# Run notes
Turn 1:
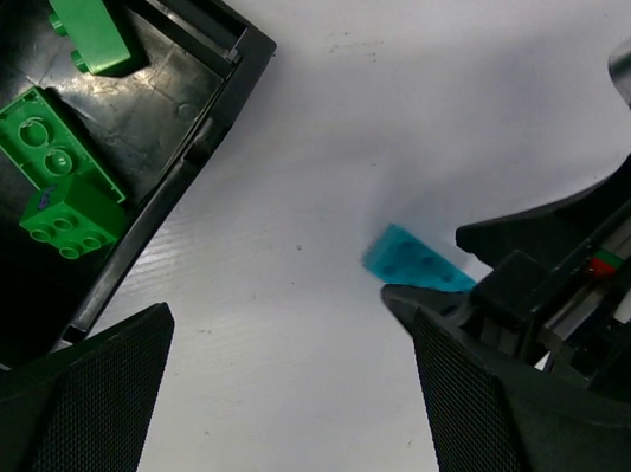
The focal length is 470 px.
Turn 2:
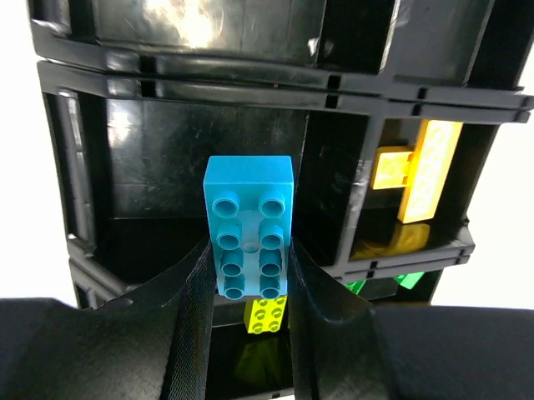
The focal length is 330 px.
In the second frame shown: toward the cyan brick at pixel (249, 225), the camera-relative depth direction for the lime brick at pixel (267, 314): closer
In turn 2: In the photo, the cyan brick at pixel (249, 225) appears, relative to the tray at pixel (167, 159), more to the right.
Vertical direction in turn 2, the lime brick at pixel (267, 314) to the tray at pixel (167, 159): up.
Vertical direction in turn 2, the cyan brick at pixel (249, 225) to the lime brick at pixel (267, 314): down.
